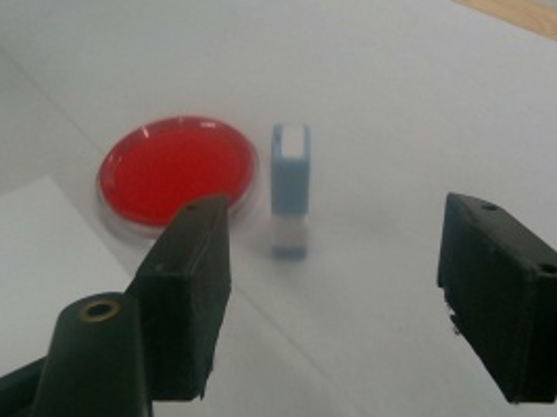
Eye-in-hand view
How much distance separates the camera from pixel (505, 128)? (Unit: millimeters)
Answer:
About 257 millimeters.
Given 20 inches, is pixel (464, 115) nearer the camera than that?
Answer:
Yes.
